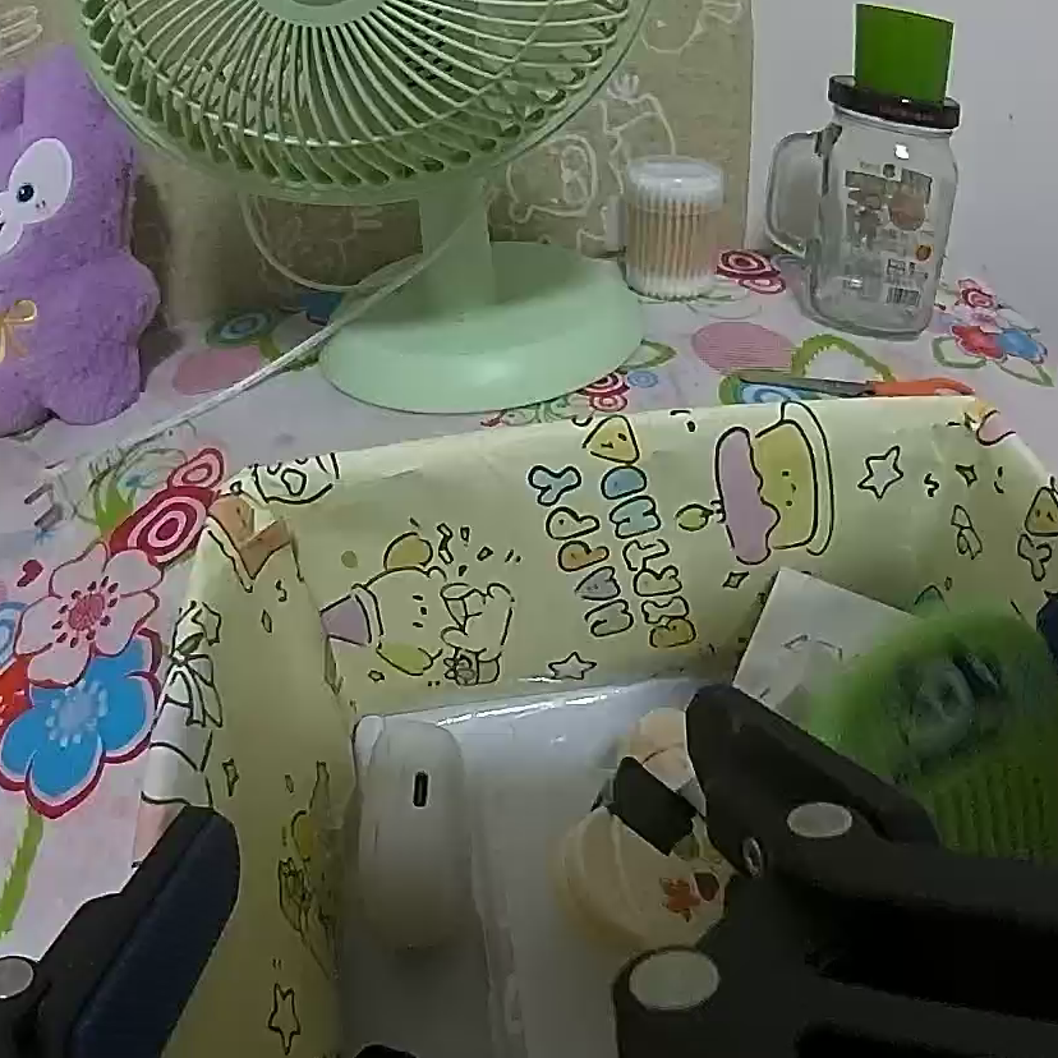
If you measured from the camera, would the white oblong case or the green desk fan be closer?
The white oblong case
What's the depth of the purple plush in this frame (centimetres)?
Approximately 32.6 cm
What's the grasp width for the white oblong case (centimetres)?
Approximately 2.4 cm
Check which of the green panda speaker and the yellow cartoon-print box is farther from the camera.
The yellow cartoon-print box
